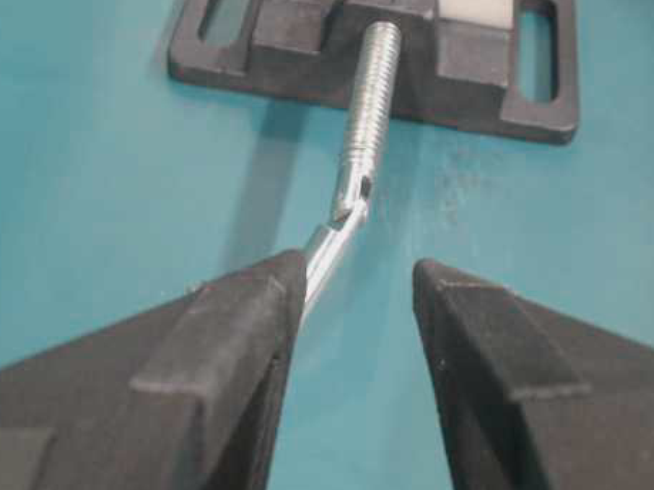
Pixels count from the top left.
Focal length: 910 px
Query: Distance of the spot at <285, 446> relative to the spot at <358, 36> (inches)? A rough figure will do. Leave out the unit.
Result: 6
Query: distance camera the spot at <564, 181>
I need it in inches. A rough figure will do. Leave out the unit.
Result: 14
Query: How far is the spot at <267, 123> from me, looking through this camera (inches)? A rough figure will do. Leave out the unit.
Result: 14
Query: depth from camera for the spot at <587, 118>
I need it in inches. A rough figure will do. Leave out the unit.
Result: 15
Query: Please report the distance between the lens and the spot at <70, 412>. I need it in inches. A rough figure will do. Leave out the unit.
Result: 3
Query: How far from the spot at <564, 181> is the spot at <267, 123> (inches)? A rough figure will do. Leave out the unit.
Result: 5
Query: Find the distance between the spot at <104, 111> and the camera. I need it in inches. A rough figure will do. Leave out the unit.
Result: 14
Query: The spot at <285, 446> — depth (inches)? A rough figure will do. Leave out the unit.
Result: 11
